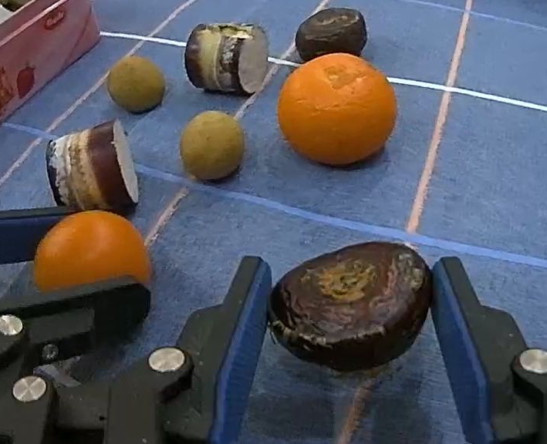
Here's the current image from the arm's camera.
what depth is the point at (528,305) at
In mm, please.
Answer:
137 mm
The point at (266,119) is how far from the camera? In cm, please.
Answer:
21.0 cm
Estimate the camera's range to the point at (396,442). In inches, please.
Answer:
4.7 in
